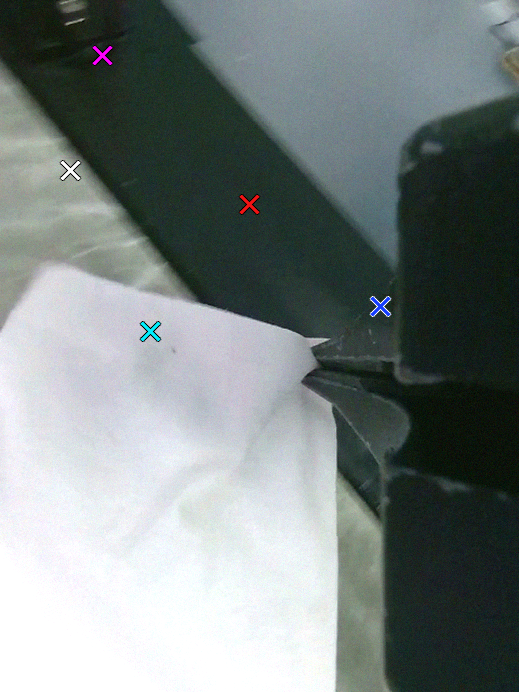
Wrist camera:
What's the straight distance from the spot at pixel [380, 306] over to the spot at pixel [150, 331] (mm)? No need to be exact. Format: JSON {"result_mm": 145}
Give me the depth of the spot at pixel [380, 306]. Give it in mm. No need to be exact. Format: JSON {"result_mm": 83}
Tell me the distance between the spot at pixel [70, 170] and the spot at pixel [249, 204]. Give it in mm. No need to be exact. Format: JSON {"result_mm": 101}
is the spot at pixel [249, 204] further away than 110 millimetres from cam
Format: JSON {"result": true}
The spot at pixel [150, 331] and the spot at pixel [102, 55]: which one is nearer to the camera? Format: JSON {"result": "spot at pixel [150, 331]"}
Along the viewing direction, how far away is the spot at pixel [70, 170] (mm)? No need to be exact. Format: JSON {"result_mm": 230}
